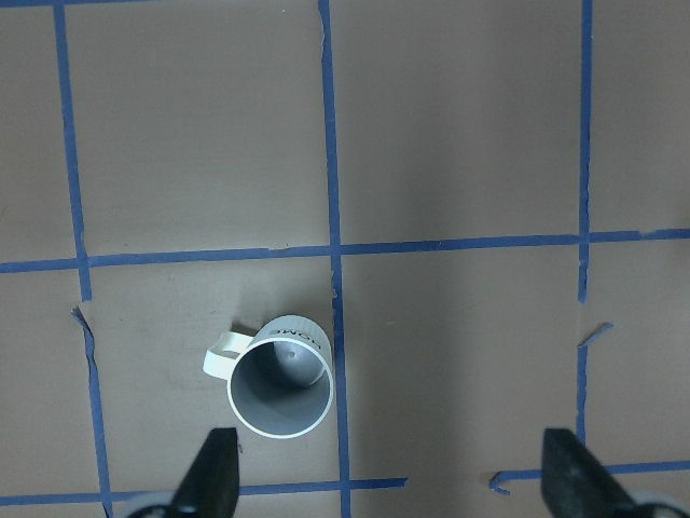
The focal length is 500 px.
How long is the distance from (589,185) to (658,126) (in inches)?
3.31

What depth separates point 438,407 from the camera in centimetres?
49.8

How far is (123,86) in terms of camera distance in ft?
1.500

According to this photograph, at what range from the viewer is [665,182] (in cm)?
47.7

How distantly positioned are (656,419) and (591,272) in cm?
16.8

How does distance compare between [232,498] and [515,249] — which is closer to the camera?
[232,498]

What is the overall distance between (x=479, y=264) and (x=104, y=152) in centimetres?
36.9

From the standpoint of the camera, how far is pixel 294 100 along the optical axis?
1.514 ft

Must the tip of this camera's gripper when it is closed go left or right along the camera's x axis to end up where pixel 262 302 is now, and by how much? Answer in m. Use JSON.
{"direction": "left", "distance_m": 0.096}

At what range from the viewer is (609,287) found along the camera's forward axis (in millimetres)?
487

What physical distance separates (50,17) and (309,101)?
246 millimetres

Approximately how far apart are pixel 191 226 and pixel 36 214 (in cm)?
14.6

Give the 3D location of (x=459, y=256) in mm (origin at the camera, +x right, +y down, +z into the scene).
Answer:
(106, -2, 481)

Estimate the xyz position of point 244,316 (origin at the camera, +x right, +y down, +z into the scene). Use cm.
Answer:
(-10.3, 5.7, 48.5)

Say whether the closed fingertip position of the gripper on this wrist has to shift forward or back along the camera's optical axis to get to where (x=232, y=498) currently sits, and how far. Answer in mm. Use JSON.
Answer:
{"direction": "back", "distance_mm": 20}

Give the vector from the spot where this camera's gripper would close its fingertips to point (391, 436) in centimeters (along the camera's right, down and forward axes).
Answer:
(3.0, 12.0, 34.0)

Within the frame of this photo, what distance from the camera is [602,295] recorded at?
0.487 metres

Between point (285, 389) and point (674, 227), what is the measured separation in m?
0.409

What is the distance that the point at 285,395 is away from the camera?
0.478 metres

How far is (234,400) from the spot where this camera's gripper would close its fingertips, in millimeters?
266

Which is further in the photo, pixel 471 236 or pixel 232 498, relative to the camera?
pixel 471 236

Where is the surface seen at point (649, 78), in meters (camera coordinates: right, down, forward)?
(0.281, -0.168, 0.465)

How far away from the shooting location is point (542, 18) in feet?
1.500

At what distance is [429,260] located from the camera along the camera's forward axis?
0.481m
